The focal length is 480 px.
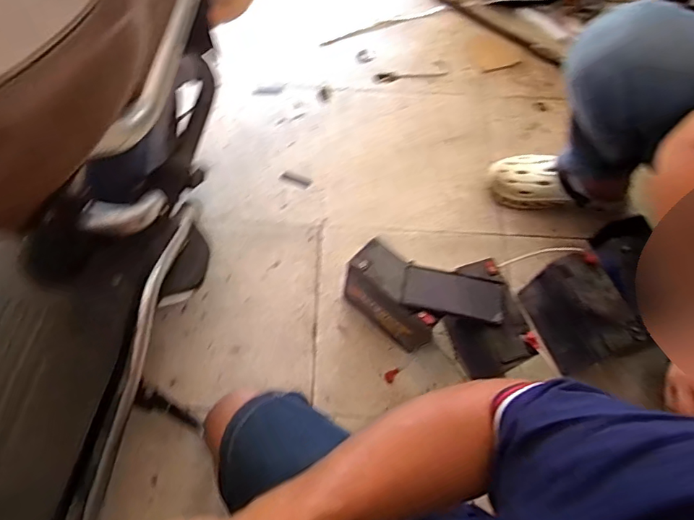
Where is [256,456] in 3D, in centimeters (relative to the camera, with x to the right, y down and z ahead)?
(-12.8, 27.6, 66.8)

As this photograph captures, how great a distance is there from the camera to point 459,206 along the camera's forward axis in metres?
1.137

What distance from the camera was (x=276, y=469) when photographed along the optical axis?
66.6 cm

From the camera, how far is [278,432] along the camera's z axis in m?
0.673

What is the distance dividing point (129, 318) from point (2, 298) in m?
0.165

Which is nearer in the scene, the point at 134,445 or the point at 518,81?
the point at 134,445

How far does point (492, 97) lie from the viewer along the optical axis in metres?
1.267

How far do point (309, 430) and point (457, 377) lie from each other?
14.94 inches

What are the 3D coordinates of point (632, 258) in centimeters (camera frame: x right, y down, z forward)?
(49.4, -0.2, 88.8)

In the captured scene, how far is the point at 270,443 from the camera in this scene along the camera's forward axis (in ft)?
2.203

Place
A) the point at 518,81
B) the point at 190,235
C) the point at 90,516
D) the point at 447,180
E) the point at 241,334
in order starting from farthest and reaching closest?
the point at 518,81 > the point at 447,180 > the point at 241,334 > the point at 190,235 > the point at 90,516

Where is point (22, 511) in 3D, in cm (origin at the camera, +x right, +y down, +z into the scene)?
(-37.3, 29.0, 52.4)

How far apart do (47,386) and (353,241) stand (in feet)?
2.174

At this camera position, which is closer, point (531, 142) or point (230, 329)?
point (230, 329)

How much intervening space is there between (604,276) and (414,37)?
81.8 cm

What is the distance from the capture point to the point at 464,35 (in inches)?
53.05

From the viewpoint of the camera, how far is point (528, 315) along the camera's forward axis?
1014 millimetres

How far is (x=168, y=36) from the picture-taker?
589 mm

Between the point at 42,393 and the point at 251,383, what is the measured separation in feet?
1.281

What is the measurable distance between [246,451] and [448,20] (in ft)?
4.021

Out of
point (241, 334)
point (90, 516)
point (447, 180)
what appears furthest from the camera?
point (447, 180)

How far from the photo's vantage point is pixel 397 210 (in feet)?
3.661

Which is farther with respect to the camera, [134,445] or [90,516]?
[134,445]
